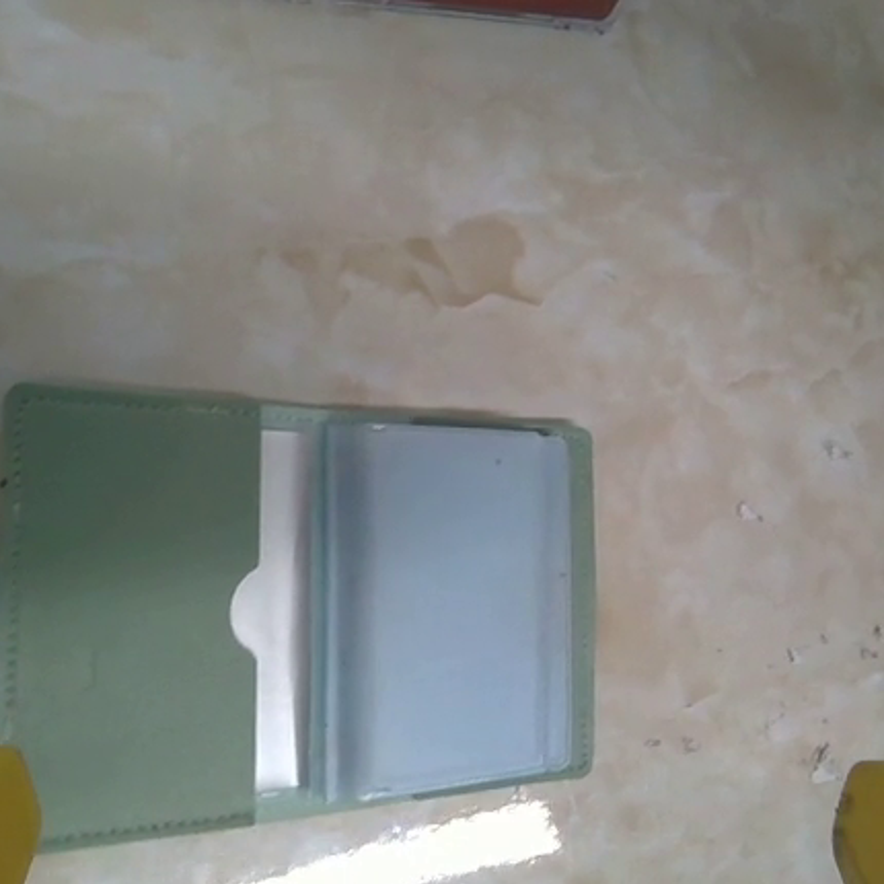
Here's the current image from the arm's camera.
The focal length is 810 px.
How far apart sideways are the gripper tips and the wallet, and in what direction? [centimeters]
4.6 left
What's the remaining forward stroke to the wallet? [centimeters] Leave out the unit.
9.9
